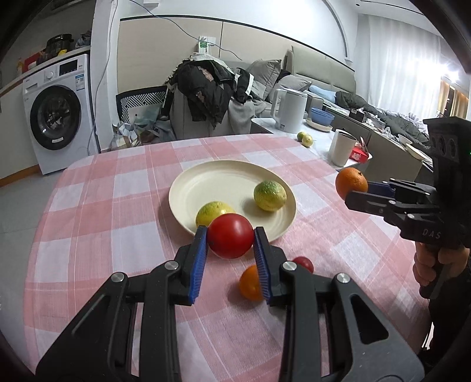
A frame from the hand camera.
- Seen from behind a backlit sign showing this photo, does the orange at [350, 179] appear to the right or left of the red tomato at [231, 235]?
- left
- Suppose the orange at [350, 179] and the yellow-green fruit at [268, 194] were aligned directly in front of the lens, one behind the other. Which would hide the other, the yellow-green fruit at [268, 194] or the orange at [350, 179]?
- the orange
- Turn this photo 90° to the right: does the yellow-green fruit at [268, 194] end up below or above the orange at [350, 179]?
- above
